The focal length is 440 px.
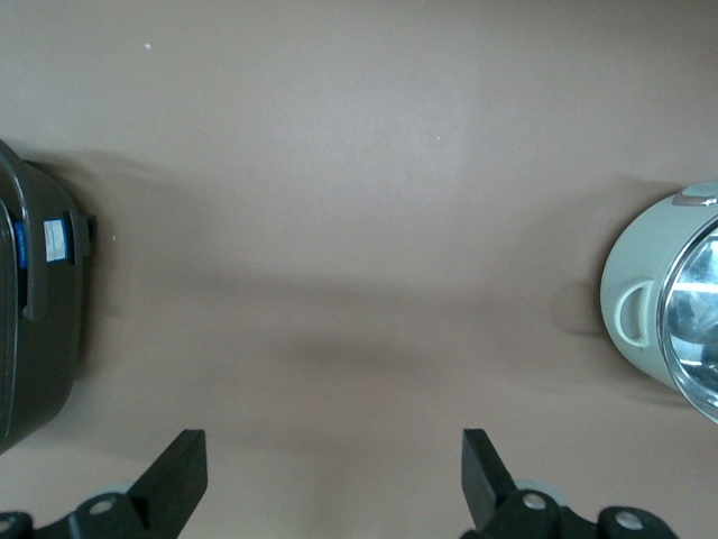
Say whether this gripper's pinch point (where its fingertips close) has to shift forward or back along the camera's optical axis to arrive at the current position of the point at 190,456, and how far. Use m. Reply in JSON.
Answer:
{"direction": "back", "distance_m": 0.025}

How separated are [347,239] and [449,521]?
43.3cm

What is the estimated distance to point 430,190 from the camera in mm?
551

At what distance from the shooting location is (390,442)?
0.608 metres

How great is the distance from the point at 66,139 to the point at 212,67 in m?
0.210

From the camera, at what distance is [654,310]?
0.437 m

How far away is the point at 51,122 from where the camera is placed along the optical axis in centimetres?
54.6

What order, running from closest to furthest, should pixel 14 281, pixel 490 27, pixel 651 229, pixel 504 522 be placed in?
pixel 504 522
pixel 14 281
pixel 651 229
pixel 490 27

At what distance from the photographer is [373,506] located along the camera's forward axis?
2.049 ft

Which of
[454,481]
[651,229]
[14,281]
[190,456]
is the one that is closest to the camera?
[190,456]

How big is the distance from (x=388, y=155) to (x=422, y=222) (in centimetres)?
9.5

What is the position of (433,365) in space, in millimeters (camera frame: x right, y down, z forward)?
(96, 123, 588)

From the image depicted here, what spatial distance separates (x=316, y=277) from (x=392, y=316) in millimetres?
111

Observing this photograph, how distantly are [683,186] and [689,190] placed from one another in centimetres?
6.8

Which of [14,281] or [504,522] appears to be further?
[14,281]

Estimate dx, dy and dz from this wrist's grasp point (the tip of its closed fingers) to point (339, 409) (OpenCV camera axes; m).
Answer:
(-0.022, 0.124, 0.437)

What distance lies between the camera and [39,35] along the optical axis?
53.0cm

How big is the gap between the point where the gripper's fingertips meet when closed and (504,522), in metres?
0.078

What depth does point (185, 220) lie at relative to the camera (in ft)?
1.848

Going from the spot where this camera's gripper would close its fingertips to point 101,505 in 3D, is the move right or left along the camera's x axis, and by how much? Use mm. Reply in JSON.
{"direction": "left", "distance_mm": 53}

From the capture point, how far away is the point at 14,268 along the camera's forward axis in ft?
1.392

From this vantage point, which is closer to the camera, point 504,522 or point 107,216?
point 504,522

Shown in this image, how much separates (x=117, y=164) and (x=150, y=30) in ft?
0.553

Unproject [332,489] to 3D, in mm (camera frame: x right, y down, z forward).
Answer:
(-43, 308, 621)

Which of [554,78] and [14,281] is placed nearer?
[14,281]

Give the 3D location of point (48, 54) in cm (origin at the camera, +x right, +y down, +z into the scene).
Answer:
(-38.7, -27.2, 53.3)

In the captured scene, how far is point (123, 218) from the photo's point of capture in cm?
56.4
